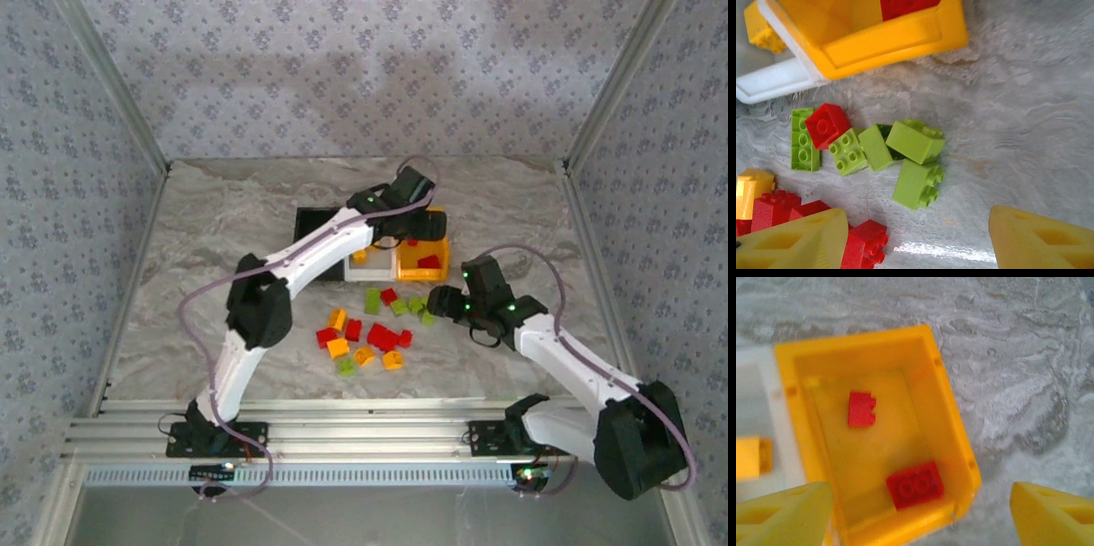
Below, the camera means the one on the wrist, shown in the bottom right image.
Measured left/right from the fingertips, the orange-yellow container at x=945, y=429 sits 22 mm to the right.
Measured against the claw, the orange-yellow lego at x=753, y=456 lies left.
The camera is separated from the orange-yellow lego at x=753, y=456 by 172 mm.
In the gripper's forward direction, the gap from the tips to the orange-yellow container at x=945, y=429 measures 97 mm.
